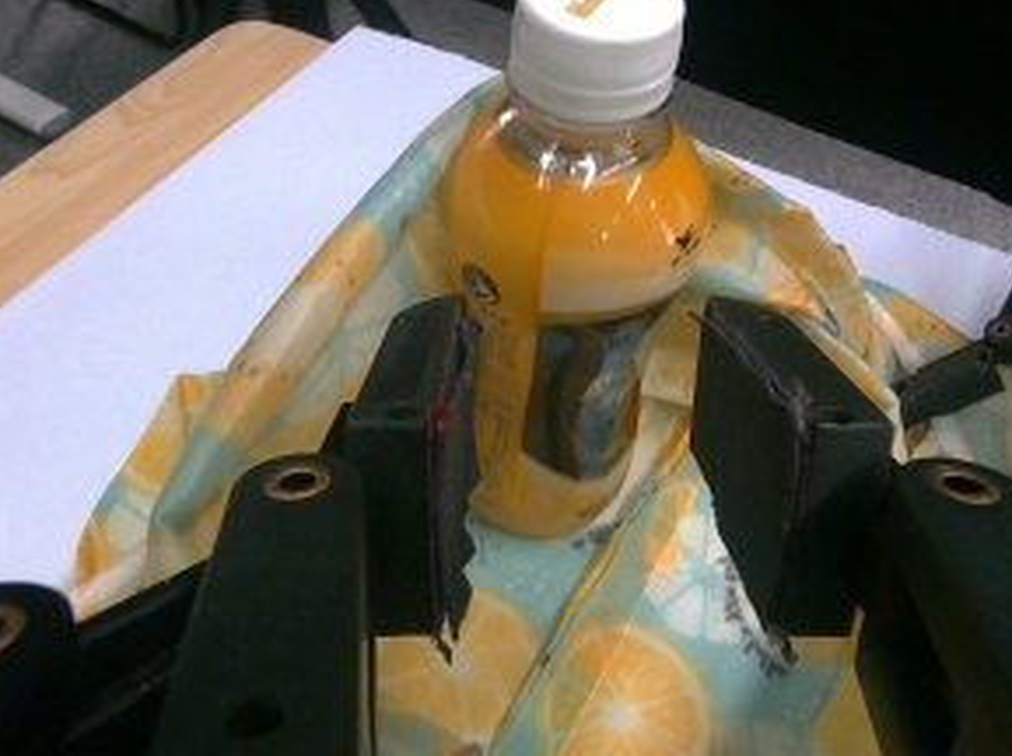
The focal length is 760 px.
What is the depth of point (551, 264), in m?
0.148
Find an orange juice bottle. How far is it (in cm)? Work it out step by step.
Location: (572, 190)
Edges: (451, 258), (705, 230)
Apparent span = sqrt((705 - 451)^2 + (258 - 230)^2) = 256 px
Actual span: about 5.3 cm
Depth = focal length * actual span / apparent span = 760 * 5.3 / 256 = 15.7 cm
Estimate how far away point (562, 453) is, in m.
0.207
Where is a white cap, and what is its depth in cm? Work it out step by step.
Location: (600, 8)
Edges: (513, 28), (676, 49)
Apparent span = sqrt((676 - 513)^2 + (49 - 28)^2) = 164 px
Actual span: about 2.8 cm
Depth = focal length * actual span / apparent span = 760 * 2.8 / 164 = 13.0 cm
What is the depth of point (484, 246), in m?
0.153
